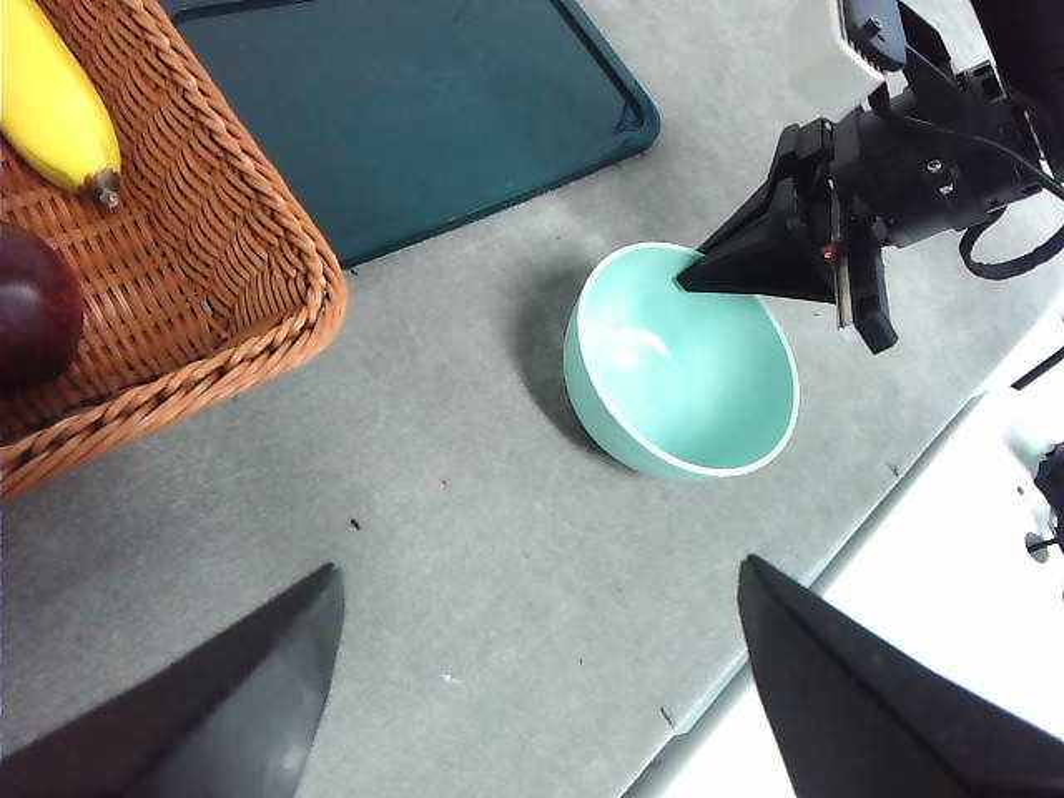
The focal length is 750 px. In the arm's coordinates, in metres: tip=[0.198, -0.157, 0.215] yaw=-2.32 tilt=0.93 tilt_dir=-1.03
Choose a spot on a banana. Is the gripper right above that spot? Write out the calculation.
Banana: at (49, 90)
Going straight down, the gripper lands at: (364, 729)
Gap right in the image ≈ -0.150 m
Gap up in the image ≈ 0.204 m
Image right, in the arm's axes = (cos(yaw), sin(yaw)) = (cos(-2.32), sin(-2.32)) = (-0.681, -0.732)
Image up, in the arm's axes = (-sin(yaw), cos(yaw)) = (0.732, -0.681)
Move = gap right * image right + gap up * image up = -0.150 * (-0.681, -0.732) + 0.204 * (0.732, -0.681) = (0.251, -0.029) m
Target = tip + move = (0.198, -0.157) + (0.251, -0.029) = (0.449, -0.186) m
Length of the move = sqrt(0.251^2 + (-0.029)^2) = 0.253 m
Lined up (within 0.02 m)? 0.253 >= 0.02, so no
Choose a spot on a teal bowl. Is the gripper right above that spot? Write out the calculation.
Teal bowl: at (682, 364)
Going straight down, the gripper lands at: (364, 729)
Gap right in the image ≈ 0.147 m
Gap up in the image ≈ 0.186 m
Image right, in the arm's axes = (cos(yaw), sin(yaw)) = (cos(-2.32), sin(-2.32)) = (-0.681, -0.732)
Image up, in the arm's axes = (-sin(yaw), cos(yaw)) = (0.732, -0.681)
Move = gap right * image right + gap up * image up = 0.147 * (-0.681, -0.732) + 0.186 * (0.732, -0.681) = (0.036, -0.234) m
Target = tip + move = (0.198, -0.157) + (0.036, -0.234) = (0.234, -0.391) m
Length of the move = sqrt(0.036^2 + (-0.234)^2) = 0.237 m
Lined up (within 0.02 m)? 0.237 >= 0.02, so no
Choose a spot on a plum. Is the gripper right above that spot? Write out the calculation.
Plum: at (29, 310)
Going straight down, the gripper lands at: (364, 729)
Gap right in the image ≈ -0.127 m
Gap up in the image ≈ 0.107 m
Image right, in the arm's axes = (cos(yaw), sin(yaw)) = (cos(-2.32), sin(-2.32)) = (-0.681, -0.732)
Image up, in the arm's axes = (-sin(yaw), cos(yaw)) = (0.732, -0.681)
Move = gap right * image right + gap up * image up = -0.127 * (-0.681, -0.732) + 0.107 * (0.732, -0.681) = (0.165, 0.020) m
Target = tip + move = (0.198, -0.157) + (0.165, 0.020) = (0.363, -0.137) m
Length of the move = sqrt(0.165^2 + 0.020^2) = 0.166 m
Lined up (within 0.02 m)? 0.166 >= 0.02, so no
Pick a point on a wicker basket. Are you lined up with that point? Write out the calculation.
Wicker basket: at (223, 251)
Going straight down, the gripper lands at: (364, 729)
Gap right in the image ≈ -0.082 m
Gap up in the image ≈ 0.168 m
Image right, in the arm's axes = (cos(yaw), sin(yaw)) = (cos(-2.32), sin(-2.32)) = (-0.681, -0.732)
Image up, in the arm's axes = (-sin(yaw), cos(yaw)) = (0.732, -0.681)
Move = gap right * image right + gap up * image up = -0.082 * (-0.681, -0.732) + 0.168 * (0.732, -0.681) = (0.179, -0.054) m
Target = tip + move = (0.198, -0.157) + (0.179, -0.054) = (0.377, -0.211) m
Length of the move = sqrt(0.179^2 + (-0.054)^2) = 0.187 m
Lined up (within 0.02 m)? 0.187 >= 0.02, so no
